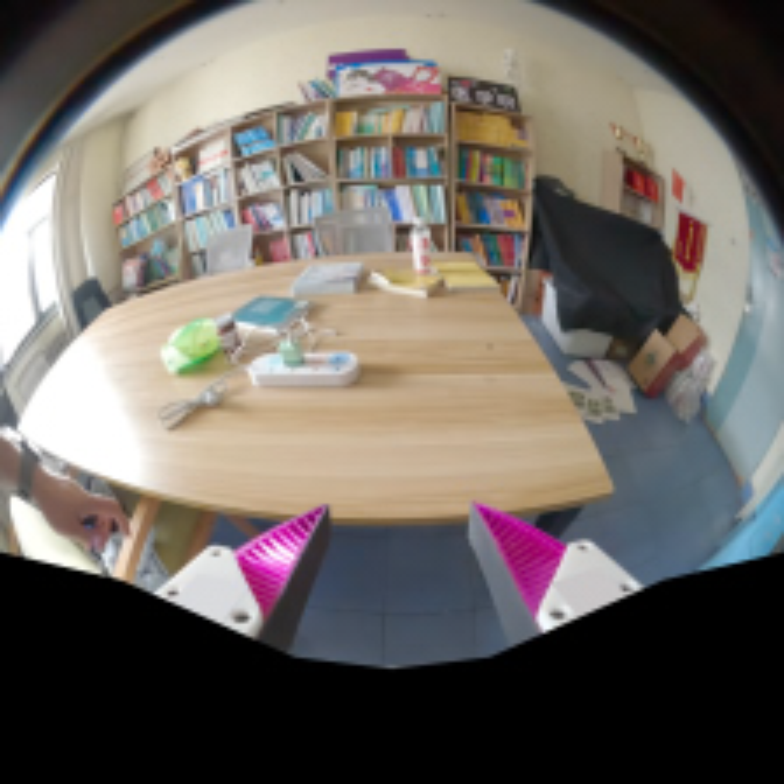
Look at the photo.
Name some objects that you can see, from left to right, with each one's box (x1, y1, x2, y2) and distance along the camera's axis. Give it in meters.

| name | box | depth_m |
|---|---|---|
| green plastic bag | [161, 318, 220, 374] | 0.662 |
| gray chair | [206, 224, 252, 276] | 1.978 |
| teal book | [234, 298, 308, 329] | 0.820 |
| white power strip | [248, 350, 360, 385] | 0.574 |
| gray book | [290, 262, 364, 298] | 0.927 |
| gray chair | [315, 206, 396, 256] | 1.698 |
| open book | [368, 270, 444, 298] | 0.939 |
| white bottle | [410, 217, 430, 273] | 0.905 |
| cardboard box | [522, 270, 553, 315] | 2.207 |
| black cloth cover | [532, 178, 682, 340] | 1.611 |
| cardboard box | [606, 336, 640, 364] | 1.877 |

